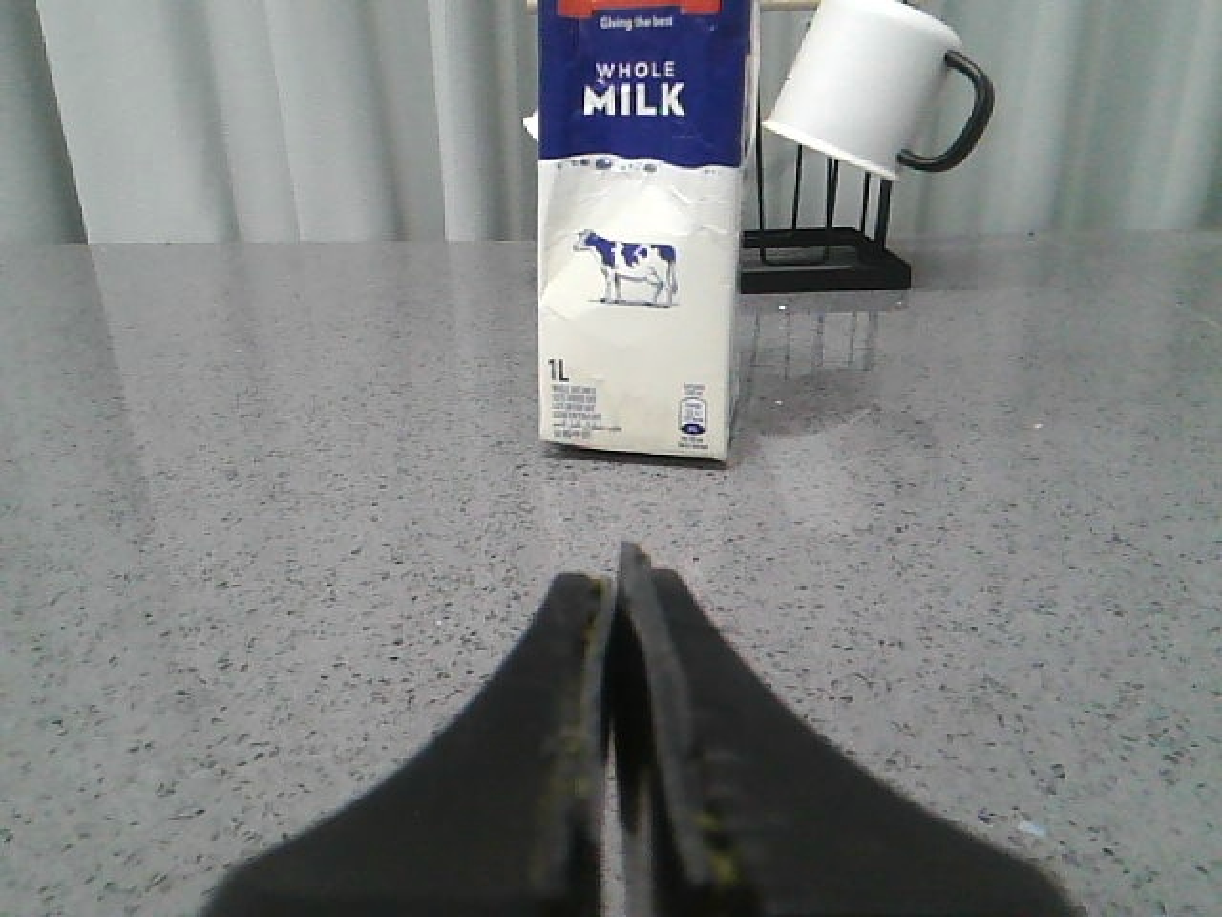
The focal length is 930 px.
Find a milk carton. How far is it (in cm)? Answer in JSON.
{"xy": [646, 81], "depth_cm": 31.7}
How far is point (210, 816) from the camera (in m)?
0.20
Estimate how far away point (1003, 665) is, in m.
0.25
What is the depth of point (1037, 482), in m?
0.34
